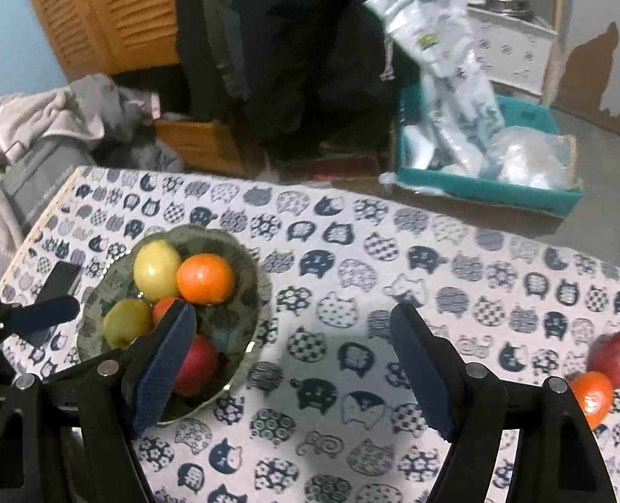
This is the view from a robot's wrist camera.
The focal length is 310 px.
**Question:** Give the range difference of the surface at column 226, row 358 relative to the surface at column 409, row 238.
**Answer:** approximately -2.0 in

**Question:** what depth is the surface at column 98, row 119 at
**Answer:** approximately 23.2 in

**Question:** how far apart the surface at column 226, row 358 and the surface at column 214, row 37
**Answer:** approximately 21.8 in

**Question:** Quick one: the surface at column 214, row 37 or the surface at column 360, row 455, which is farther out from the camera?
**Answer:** the surface at column 214, row 37

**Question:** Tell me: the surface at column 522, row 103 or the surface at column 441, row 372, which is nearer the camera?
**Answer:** the surface at column 441, row 372

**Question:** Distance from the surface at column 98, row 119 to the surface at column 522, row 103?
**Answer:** approximately 39.2 in

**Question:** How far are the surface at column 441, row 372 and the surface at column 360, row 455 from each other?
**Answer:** approximately 9.0 in

